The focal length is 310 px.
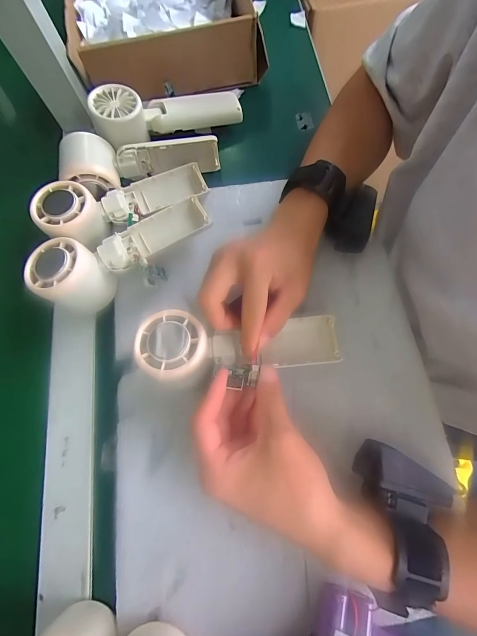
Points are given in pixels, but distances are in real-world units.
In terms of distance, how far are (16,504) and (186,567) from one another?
2.212 ft

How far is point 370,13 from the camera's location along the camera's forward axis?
22.62 inches

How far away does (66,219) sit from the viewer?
0.977ft

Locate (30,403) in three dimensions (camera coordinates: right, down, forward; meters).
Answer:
(-0.501, 0.207, 0.807)

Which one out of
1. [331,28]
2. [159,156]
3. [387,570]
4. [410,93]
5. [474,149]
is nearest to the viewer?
[387,570]

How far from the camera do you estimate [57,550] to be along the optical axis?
0.861ft

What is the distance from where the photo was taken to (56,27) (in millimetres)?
333

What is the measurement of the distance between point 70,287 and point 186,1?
1.348ft

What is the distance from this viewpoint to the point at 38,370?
0.81 m

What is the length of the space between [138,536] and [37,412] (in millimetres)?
709

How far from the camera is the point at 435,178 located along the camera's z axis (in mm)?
239

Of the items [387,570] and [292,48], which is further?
[292,48]

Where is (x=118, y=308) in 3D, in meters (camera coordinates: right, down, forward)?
(-0.113, -0.010, 0.310)

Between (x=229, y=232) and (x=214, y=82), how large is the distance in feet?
0.69

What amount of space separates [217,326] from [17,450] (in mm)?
776

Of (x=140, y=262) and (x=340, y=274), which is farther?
(x=340, y=274)

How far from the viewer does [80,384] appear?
0.997 ft

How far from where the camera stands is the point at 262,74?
39.7cm

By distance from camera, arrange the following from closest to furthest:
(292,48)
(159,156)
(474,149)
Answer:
(474,149), (159,156), (292,48)

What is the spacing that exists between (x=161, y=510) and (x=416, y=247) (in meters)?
0.31

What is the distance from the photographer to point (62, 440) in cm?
28.9

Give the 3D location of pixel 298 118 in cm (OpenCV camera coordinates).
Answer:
(7.9, -25.2, 38.5)

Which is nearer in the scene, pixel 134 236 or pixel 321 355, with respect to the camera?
pixel 321 355
